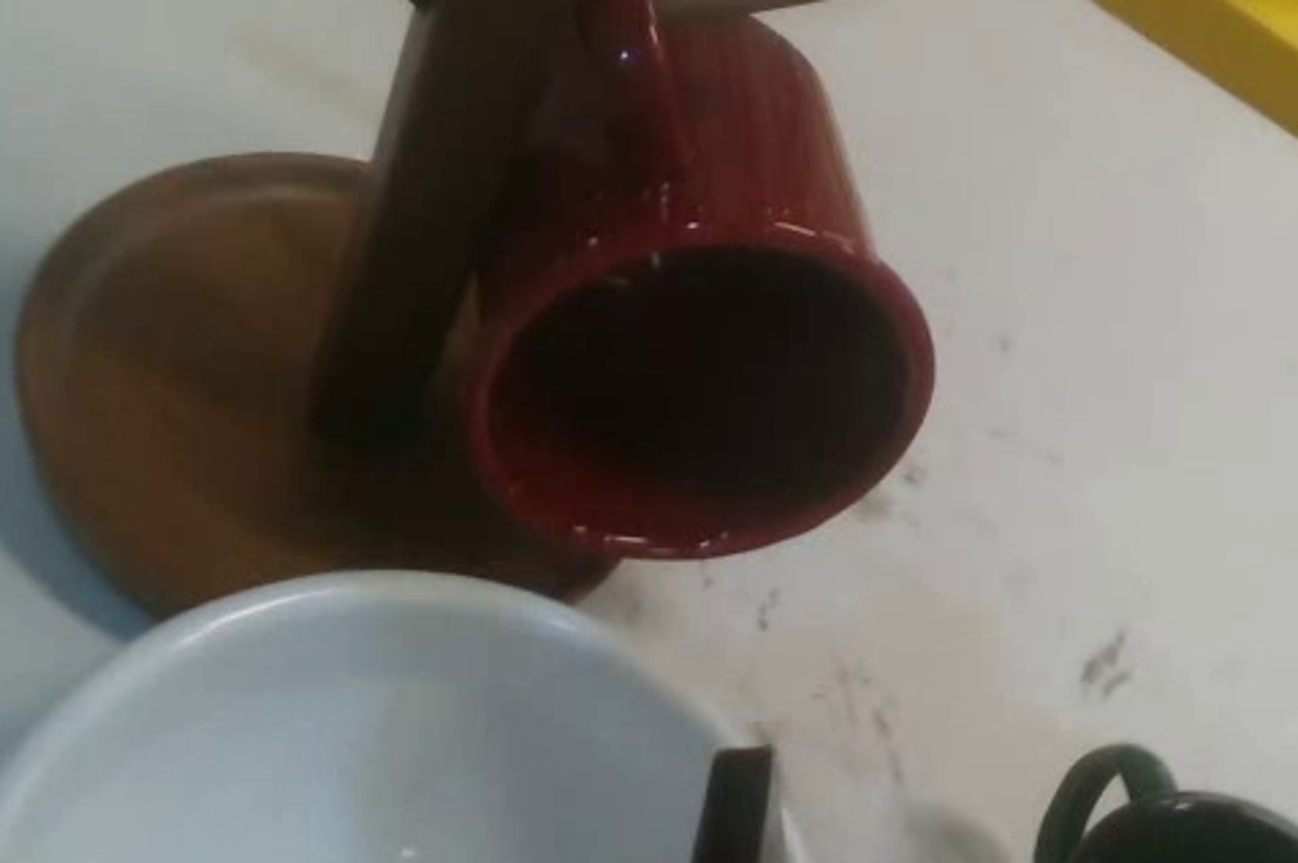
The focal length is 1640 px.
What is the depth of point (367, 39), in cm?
48.8
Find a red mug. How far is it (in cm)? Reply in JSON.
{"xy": [707, 356], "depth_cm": 38.8}
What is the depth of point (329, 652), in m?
0.304
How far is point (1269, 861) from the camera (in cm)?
34.8
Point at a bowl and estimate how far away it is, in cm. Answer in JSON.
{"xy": [343, 774], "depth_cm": 32.1}
